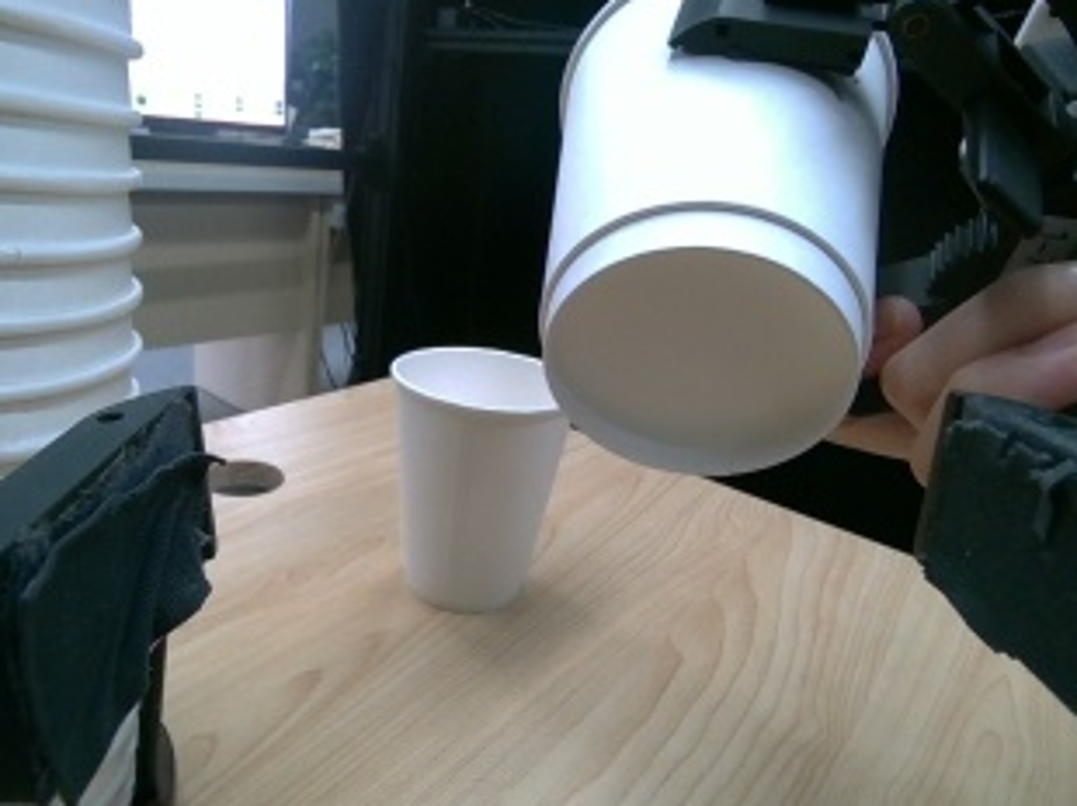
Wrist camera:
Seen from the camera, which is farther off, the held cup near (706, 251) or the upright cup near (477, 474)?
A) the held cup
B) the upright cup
B
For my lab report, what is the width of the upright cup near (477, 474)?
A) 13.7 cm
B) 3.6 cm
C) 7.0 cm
C
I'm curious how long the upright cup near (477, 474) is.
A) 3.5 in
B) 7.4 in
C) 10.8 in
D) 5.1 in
D
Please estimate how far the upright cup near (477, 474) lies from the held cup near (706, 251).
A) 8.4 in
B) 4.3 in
A
